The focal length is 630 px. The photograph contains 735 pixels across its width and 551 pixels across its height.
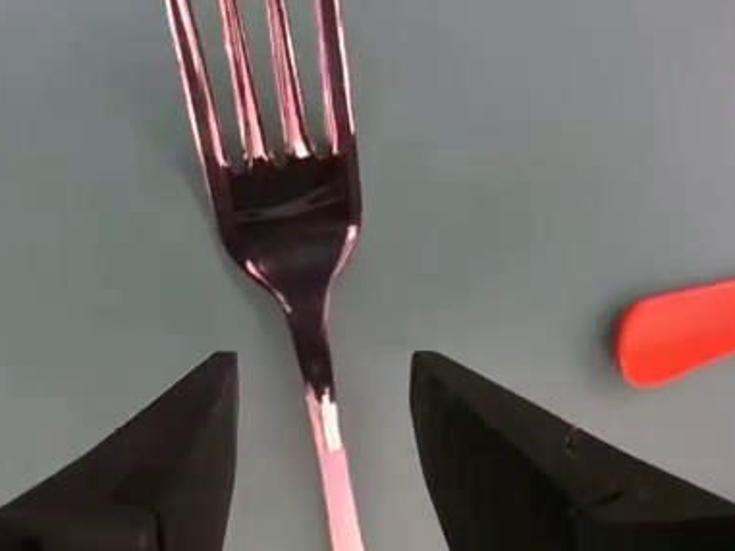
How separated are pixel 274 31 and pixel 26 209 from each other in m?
0.057

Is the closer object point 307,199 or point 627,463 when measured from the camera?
point 627,463

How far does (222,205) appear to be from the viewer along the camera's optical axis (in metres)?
0.109

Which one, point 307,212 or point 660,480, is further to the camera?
point 307,212

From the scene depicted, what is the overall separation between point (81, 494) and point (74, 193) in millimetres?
72

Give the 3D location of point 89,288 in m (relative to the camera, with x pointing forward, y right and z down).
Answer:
(0.118, -0.055, 0.002)

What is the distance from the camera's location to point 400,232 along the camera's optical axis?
0.407 ft

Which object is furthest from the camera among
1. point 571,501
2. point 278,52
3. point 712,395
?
point 712,395

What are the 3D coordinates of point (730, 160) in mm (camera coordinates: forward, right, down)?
(129, 68, -22)

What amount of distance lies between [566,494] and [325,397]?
64 millimetres

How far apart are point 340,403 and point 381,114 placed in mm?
59

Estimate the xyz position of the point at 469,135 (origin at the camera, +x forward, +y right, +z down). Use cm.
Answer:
(12.1, 1.9, -2.6)

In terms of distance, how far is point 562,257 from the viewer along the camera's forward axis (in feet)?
0.426

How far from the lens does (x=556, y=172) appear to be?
0.125 m

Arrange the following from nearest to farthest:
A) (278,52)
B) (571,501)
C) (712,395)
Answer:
(571,501), (278,52), (712,395)

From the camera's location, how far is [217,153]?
4.25 inches

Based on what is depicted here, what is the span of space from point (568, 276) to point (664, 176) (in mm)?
26

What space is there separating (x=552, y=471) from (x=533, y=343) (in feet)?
0.217

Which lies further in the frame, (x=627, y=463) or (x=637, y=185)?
(x=637, y=185)

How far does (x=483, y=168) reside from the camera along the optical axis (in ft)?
0.403

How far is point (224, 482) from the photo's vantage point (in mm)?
87

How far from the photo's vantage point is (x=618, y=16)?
0.388 ft

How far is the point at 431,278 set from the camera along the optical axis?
0.127 meters
